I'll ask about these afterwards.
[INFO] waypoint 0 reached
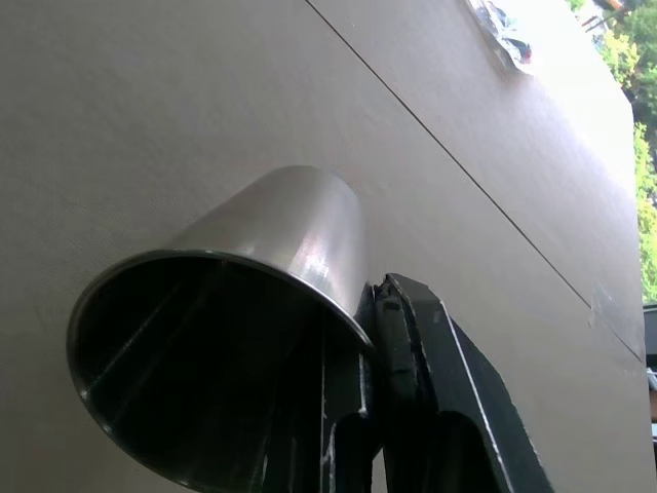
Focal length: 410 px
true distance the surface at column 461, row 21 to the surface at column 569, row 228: 7.7 inches
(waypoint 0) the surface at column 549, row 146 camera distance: 14.6 inches
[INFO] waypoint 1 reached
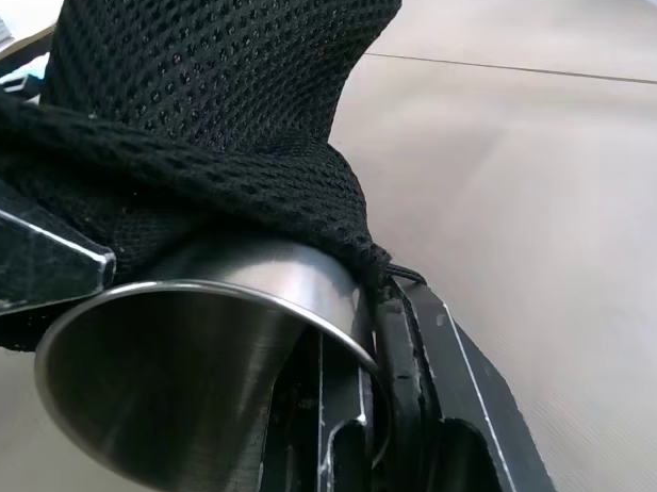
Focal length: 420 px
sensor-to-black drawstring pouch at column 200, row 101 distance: 3.0 inches
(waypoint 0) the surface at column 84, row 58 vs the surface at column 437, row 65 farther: the surface at column 437, row 65
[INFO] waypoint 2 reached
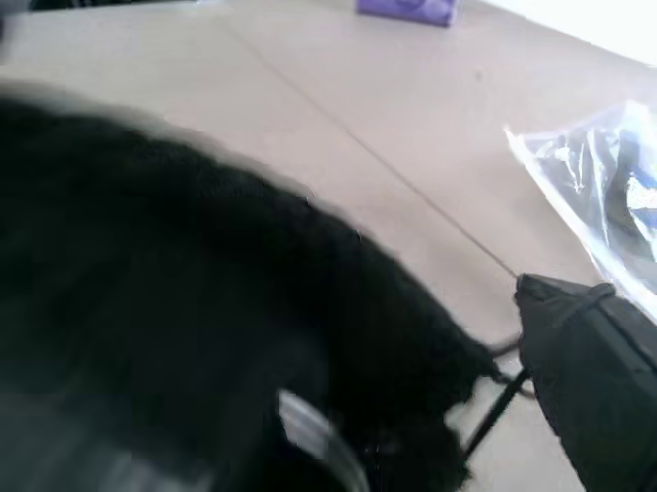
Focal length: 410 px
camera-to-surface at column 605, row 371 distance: 2.6 inches
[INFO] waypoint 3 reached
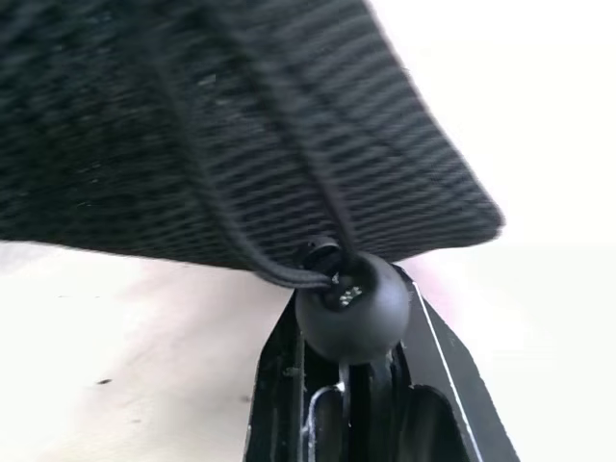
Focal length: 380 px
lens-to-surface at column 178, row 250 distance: 2.7 inches
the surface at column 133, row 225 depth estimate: 2.5 inches
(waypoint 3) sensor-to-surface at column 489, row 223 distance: 3.1 inches
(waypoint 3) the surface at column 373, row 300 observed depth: 2.4 inches
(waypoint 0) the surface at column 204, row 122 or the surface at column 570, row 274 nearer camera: the surface at column 204, row 122
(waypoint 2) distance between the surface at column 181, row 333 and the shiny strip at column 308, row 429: 1.3 inches
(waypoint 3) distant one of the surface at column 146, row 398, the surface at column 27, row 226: the surface at column 146, row 398
